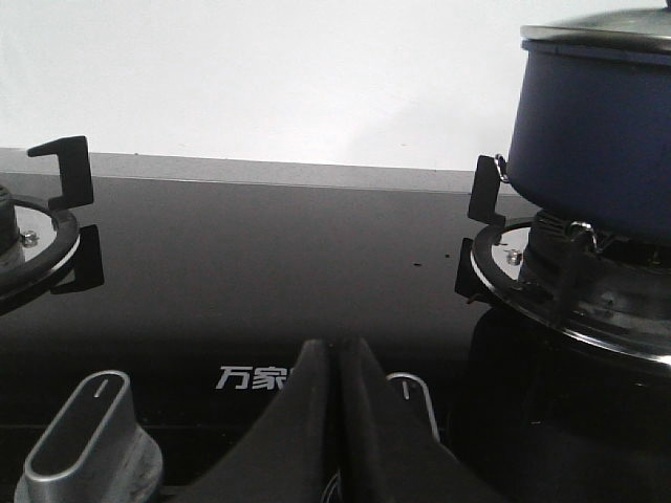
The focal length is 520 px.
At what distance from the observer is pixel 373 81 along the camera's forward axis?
21.25 inches

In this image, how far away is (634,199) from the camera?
0.802ft

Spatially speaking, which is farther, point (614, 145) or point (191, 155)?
point (191, 155)

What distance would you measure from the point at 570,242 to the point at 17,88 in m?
0.533

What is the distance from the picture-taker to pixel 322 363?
3.76 inches

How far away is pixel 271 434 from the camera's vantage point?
69mm

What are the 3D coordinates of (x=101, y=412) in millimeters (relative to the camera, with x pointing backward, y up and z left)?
(-145, -50, 65)

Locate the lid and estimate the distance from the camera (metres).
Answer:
[603,31], 0.234 metres

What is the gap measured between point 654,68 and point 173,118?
0.447 metres

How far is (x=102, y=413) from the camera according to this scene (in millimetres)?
144

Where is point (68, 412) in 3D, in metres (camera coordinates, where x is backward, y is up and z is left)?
(-0.143, -0.050, 0.073)

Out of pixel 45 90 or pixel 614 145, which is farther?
pixel 45 90

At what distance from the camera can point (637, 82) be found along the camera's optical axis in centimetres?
22.8

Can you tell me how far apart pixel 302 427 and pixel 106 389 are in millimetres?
105

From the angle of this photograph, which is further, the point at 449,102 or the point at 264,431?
the point at 449,102

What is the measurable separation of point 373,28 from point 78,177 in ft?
1.017

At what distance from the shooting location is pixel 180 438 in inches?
7.82

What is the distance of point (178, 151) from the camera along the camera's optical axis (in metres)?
0.559
